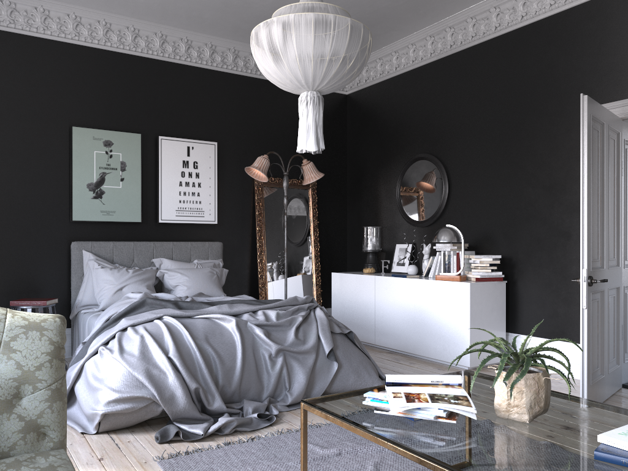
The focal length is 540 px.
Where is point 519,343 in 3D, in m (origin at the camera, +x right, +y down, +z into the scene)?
(2.14, 1.01, 5.65)

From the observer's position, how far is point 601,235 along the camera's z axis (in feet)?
14.3

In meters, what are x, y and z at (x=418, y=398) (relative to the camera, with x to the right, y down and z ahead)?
(0.41, 0.59, 2.11)

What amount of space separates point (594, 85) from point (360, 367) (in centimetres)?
335

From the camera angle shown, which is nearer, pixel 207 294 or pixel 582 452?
pixel 582 452

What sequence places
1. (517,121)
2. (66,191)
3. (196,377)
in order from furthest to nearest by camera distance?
(66,191) → (517,121) → (196,377)

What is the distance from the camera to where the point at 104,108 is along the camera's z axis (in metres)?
6.30

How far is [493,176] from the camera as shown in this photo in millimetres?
5947

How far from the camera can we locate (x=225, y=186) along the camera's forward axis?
7.13m

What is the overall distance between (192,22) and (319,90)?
375 centimetres

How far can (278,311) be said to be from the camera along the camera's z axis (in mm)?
4633

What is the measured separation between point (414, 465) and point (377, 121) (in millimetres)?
5420

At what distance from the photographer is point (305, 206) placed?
7724 mm

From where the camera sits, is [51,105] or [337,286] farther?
[337,286]

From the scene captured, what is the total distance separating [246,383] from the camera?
4.10m

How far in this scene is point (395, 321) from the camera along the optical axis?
632 cm

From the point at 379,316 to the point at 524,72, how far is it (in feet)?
10.2

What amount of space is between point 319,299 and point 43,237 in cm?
362

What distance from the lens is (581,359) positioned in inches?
158

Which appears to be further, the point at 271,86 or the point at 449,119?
the point at 271,86

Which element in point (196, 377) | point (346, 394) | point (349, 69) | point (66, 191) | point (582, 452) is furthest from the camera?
point (66, 191)

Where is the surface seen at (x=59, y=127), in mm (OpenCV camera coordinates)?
(-2828, -1315, 6035)

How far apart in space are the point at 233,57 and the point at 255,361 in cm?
446
